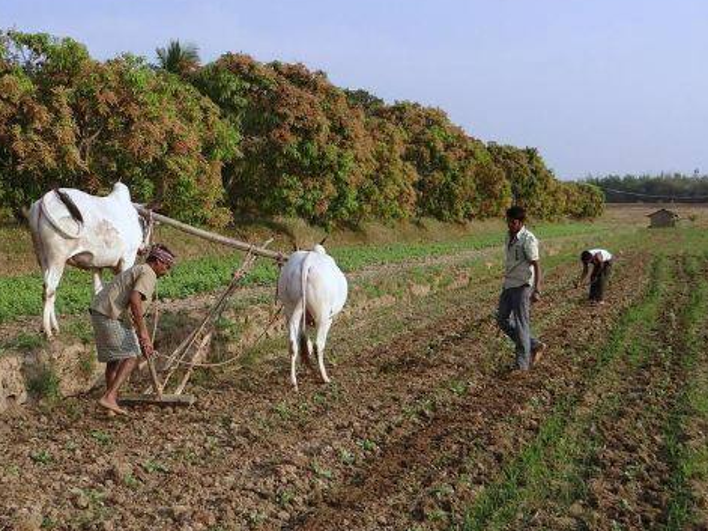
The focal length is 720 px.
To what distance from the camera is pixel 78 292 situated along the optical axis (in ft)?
37.4

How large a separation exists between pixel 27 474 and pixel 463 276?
1557 cm

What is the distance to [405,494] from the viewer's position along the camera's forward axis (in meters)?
5.10

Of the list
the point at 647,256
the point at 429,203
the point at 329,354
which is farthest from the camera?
the point at 429,203

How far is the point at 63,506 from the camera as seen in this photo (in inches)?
188

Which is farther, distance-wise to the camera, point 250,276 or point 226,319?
point 250,276

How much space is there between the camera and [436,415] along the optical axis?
695 centimetres

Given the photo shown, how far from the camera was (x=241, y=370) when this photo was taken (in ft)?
29.0

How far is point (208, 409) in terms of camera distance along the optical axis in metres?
7.00

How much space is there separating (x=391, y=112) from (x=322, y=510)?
33.2 m

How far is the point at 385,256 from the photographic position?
2172 centimetres

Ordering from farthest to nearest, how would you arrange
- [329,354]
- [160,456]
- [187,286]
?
[187,286] > [329,354] > [160,456]

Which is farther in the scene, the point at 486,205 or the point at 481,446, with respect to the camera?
the point at 486,205

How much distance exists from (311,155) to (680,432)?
1866 cm

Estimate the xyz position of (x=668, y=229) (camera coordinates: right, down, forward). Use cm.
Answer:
(2700, -311, 6000)

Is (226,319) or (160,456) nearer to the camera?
(160,456)

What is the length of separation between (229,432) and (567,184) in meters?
67.6

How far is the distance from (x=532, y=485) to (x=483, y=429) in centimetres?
132

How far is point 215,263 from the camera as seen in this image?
17.3 m

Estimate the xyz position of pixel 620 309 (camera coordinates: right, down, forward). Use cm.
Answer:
(524, 86, 1380)

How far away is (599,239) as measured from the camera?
40.2m

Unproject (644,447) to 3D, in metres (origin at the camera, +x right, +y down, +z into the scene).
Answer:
(2.47, 1.55, 5.93)

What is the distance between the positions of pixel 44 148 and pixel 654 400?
12109mm
